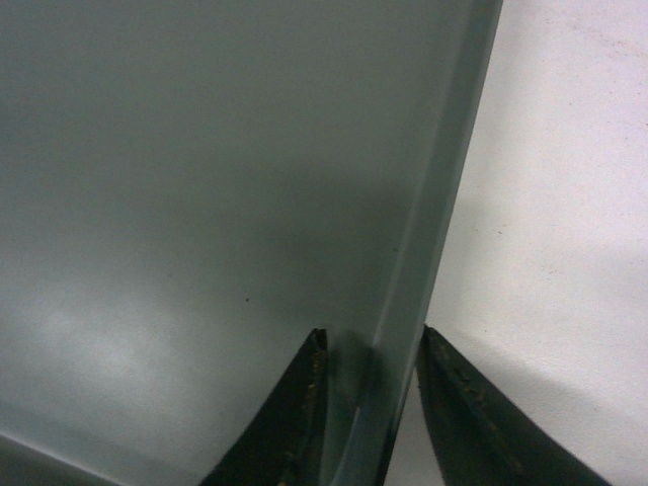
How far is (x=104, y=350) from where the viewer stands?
0.11 m

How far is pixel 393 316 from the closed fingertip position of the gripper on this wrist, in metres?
0.009

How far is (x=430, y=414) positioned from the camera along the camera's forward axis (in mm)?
89

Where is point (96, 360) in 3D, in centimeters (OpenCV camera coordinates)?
(-6.3, 3.0, 10.8)

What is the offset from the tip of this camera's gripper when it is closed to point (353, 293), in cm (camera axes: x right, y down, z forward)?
(-0.3, -1.1, 0.7)

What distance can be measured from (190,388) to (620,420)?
10.5 centimetres

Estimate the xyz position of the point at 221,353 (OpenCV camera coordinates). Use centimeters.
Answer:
(-2.9, 2.7, 10.6)

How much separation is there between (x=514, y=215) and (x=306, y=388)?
0.08 metres

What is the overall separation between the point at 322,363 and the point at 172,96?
0.10m

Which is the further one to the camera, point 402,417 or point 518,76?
point 518,76

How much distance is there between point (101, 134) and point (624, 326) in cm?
15.9

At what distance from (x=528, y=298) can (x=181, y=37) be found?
13.3 centimetres

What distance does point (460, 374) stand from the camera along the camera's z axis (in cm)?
8.2

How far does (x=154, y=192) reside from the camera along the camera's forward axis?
0.395 ft

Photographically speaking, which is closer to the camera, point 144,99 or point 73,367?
point 73,367

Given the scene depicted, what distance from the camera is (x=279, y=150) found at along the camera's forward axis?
122 mm

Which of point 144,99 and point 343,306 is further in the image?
point 144,99

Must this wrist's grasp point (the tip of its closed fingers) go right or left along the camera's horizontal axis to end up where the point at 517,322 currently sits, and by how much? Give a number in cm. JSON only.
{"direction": "right", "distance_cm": 3.9}

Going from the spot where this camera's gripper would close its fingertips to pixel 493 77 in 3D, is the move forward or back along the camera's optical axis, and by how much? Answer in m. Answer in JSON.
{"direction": "forward", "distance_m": 0.027}

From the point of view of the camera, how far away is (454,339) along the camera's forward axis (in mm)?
103

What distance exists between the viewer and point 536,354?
0.10 m

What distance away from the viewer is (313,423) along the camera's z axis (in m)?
0.08

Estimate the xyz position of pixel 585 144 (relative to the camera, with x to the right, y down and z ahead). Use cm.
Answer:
(7.4, -3.1, 11.9)

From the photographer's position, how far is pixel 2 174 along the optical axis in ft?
0.41

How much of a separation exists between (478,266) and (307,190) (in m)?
0.05
